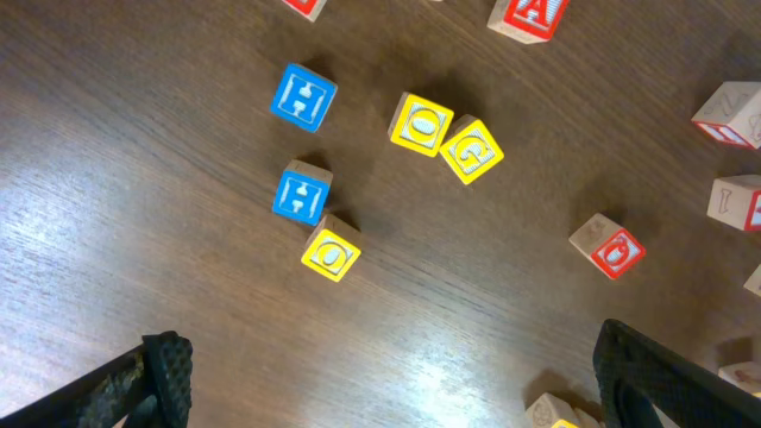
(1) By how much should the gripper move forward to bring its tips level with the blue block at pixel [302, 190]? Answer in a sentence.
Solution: Looking down the gripper's axis, the fingertips are behind the blue block at pixel [302, 190] by 15.5cm.
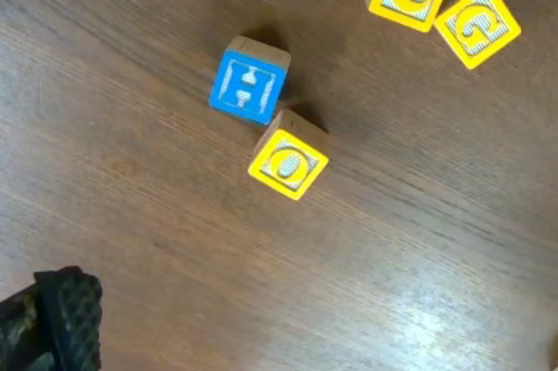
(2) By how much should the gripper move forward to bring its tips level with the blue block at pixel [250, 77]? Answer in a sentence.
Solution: Looking down the gripper's axis, the fingertips are behind the blue block at pixel [250, 77] by 15.5cm.
